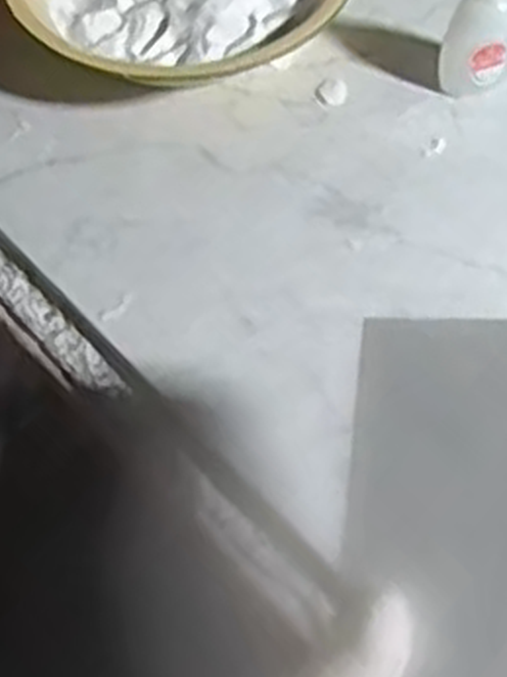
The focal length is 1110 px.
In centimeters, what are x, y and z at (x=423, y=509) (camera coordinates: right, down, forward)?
(5.4, 5.3, 36.1)

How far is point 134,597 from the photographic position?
1565 mm

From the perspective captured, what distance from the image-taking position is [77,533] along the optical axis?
1.591m

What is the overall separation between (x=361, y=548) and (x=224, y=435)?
12.7 cm

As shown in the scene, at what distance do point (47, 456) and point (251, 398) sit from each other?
3.643ft

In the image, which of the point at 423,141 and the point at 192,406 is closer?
the point at 192,406

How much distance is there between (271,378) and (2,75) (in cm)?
25.1

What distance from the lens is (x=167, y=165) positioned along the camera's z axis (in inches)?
22.02

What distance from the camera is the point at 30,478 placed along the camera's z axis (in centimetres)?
153.8

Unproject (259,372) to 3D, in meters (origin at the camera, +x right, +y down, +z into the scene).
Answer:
(0.003, 0.015, 0.504)

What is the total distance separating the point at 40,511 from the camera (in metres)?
1.569

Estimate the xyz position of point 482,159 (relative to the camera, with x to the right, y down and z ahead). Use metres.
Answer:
(0.116, -0.091, 0.555)

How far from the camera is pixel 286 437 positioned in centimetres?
48.5

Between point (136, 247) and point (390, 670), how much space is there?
0.832 ft

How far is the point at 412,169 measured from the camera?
0.551 m

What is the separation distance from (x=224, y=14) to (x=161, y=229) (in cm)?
12.5

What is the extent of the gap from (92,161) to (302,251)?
12.2cm

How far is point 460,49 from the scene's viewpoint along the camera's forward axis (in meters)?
0.552

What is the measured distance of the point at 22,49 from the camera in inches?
23.81
